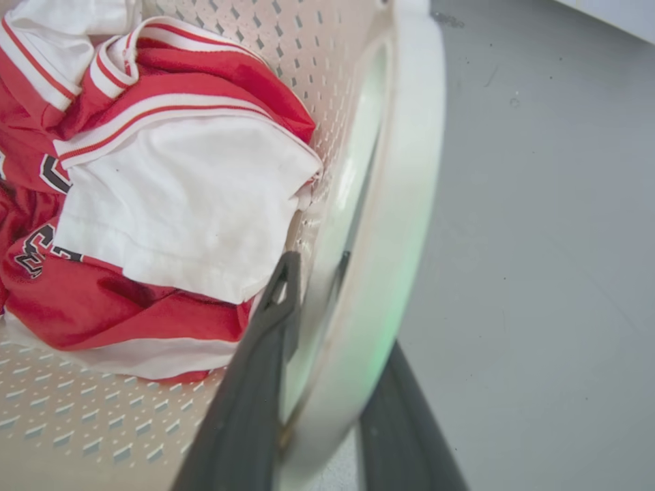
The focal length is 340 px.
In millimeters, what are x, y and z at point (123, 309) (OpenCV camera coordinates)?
(-125, 39, 198)

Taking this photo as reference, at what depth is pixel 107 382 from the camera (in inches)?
7.12

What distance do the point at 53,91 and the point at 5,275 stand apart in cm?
12.0

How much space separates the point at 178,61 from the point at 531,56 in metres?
0.41

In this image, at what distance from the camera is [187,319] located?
204mm

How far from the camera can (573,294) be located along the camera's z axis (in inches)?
11.67

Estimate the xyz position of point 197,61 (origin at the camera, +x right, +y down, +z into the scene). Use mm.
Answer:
(-85, -120, 213)

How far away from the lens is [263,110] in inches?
8.21

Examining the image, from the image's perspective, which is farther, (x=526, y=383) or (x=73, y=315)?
(x=526, y=383)

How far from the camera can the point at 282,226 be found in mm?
219

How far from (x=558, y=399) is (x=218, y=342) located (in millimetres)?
293

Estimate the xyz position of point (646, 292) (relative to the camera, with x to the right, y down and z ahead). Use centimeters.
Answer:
(28.2, 4.2, 30.2)

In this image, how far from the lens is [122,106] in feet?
0.64

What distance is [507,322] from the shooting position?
29.2cm

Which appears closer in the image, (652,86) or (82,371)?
(82,371)

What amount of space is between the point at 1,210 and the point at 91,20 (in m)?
0.14

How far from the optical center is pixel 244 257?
21.3cm

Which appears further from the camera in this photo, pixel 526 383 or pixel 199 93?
pixel 526 383

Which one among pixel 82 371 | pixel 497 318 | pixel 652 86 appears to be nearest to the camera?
pixel 82 371

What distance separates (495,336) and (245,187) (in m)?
0.24

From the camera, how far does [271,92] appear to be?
22.4cm

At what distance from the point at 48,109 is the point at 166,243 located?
0.382 feet

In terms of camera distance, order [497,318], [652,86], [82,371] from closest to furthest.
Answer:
[82,371], [497,318], [652,86]
